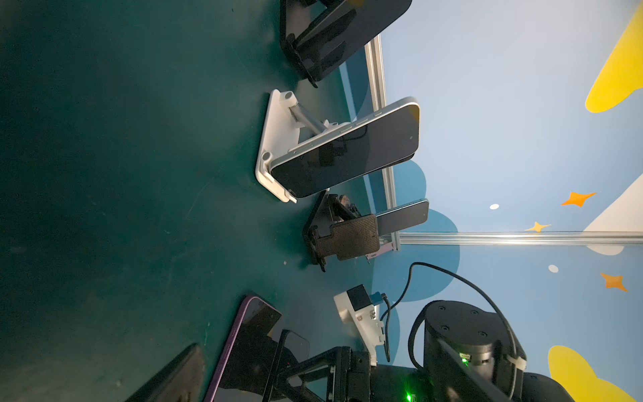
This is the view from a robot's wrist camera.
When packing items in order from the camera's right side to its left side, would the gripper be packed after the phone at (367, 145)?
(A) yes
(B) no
A
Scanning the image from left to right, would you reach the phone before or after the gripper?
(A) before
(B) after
B
